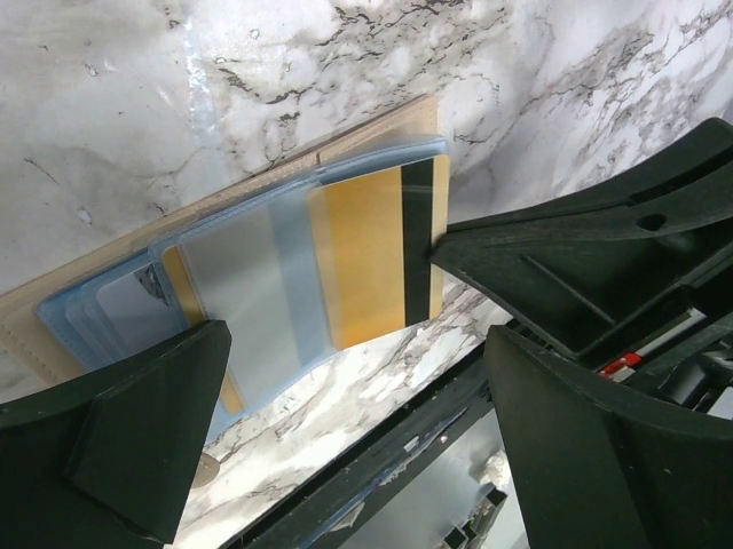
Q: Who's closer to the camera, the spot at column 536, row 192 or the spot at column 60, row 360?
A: The spot at column 60, row 360.
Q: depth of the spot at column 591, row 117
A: 28.0 cm.
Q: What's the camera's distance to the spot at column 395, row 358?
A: 27.5 cm.
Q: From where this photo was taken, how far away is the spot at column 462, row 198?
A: 22.9 cm.
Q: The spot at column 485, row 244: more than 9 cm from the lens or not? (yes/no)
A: Yes.
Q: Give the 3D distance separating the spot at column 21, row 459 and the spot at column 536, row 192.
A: 28.3 cm.
